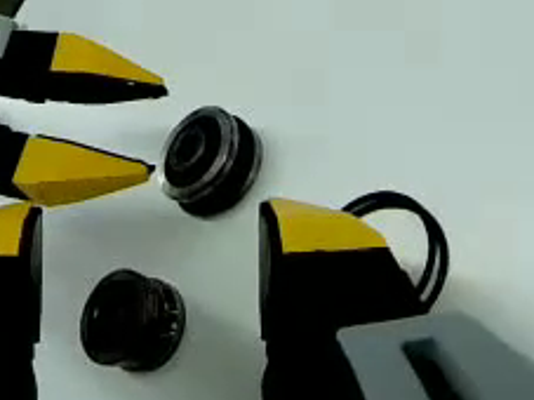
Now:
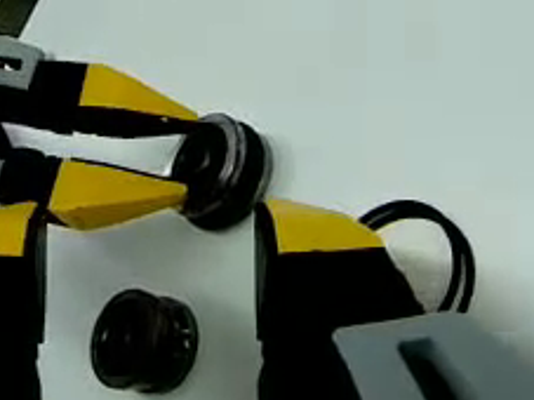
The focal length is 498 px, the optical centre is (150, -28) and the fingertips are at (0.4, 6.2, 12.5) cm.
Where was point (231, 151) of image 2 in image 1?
[225, 143]
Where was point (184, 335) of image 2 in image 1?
[173, 316]
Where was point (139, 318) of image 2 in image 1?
[131, 298]
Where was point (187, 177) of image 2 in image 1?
[182, 167]
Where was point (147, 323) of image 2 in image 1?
[138, 303]
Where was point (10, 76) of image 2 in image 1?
out of view
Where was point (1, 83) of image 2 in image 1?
out of view
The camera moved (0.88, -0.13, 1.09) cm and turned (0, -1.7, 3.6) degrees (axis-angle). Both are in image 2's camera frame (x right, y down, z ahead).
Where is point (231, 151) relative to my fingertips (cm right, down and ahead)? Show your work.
In image 1: (225, 143)
Lens distortion: large, but it mostly cancels out here
Without the rotation = (225, 143) rotated by (0, 1.7, -3.6) degrees = (251, 138)
Shift in x = 251 - 231 = 20 px
Pixels from centre = 251 - 150 = 101 px
Depth = (focal length · move right - pixels from centre · move ahead) / shift = (498 · 0.88 - 101 · 1.09) / 20 = (438.24 - 110.09) / 20 = 328.15 / 20 = 16.4 cm
Right of the camera ≈ 2.8 cm
Down from the camera ≈ 6.2 cm
Offset = (right, down, depth) - fingertips = (2.8, 6.2, 16.4) - (0.4, 6.2, 12.5) = (2.4, 0.0, 3.9) cm
Would the fingertips close on that exact spot? no
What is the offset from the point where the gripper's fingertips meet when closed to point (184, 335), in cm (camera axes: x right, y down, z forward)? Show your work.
In image 1: (173, 316)
Lens distortion: too large to triangulate
Depth by eye ≈ 13.6 cm
Right of the camera ≈ 1.2 cm
Down from the camera ≈ 12.3 cm
Offset = (right, down, depth) - fingertips = (1.2, 12.3, 13.6) - (0.4, 6.2, 12.5) = (0.8, 6.1, 1.1) cm
Would the fingertips close on that exact spot? no
